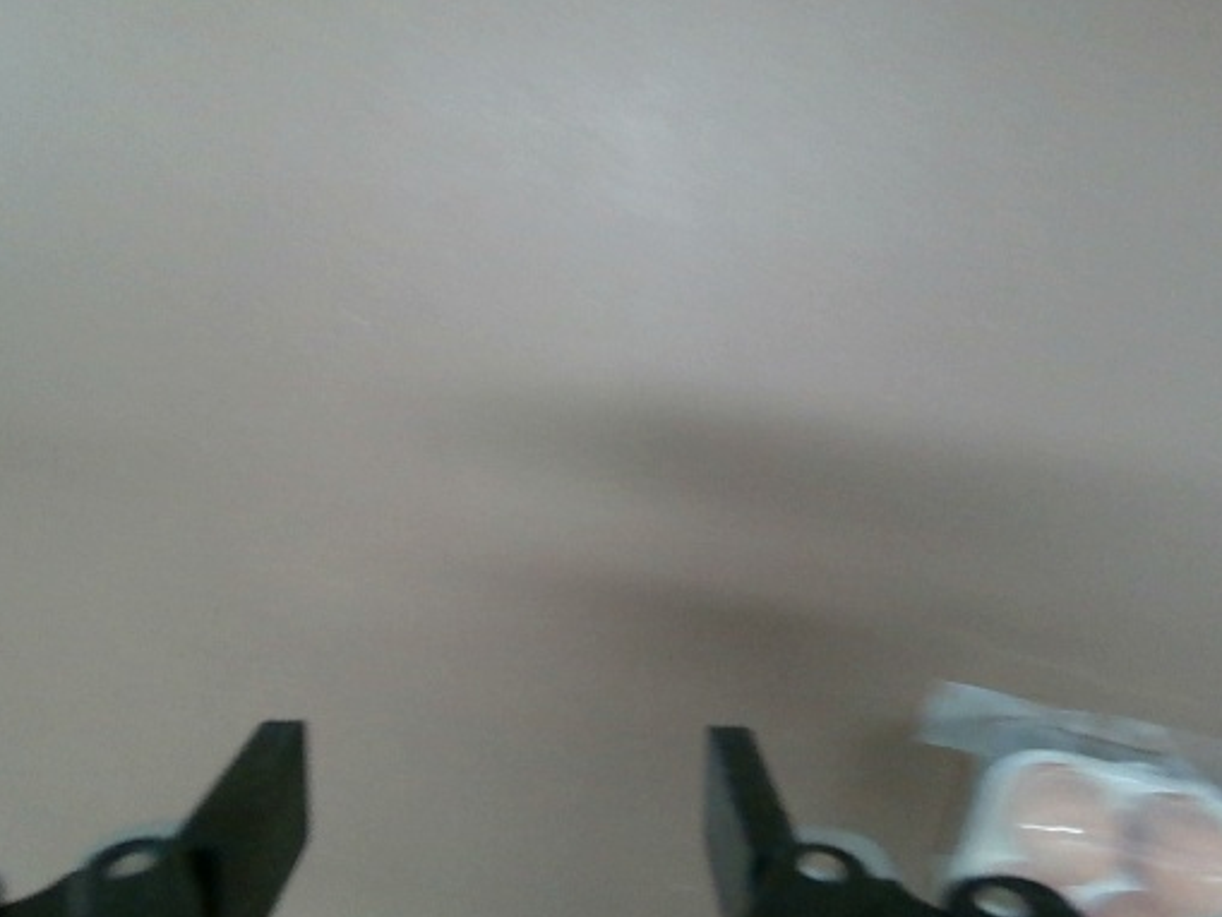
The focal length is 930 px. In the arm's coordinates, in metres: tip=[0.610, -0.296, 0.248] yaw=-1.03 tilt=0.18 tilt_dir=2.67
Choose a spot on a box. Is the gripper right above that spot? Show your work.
Box: pixel (1110, 846)
Spot straight below the gripper: (630, 446)
Error right in the picture ≈ 0.201 m
Error up in the picture ≈ -0.159 m
Picture right, in the arm's axes = (cos(yaw), sin(yaw)) = (cos(-1.03), sin(-1.03)) = (0.515, -0.857)
Picture up, in the arm's axes = (-sin(yaw), cos(yaw)) = (0.857, 0.515)
Move = error right × picture right + error up × picture up = 0.201 × (0.515, -0.857) + (-0.159) × (0.857, 0.515) = (-0.033, -0.254) m
New position = tip + move = (0.610, -0.296) + (-0.033, -0.254) = (0.577, -0.550) m
Distance to move = √((-0.033)² + (-0.254)²) = 0.256 m
Lined up (within 0.02 m)? 0.256 ≥ 0.02, so no
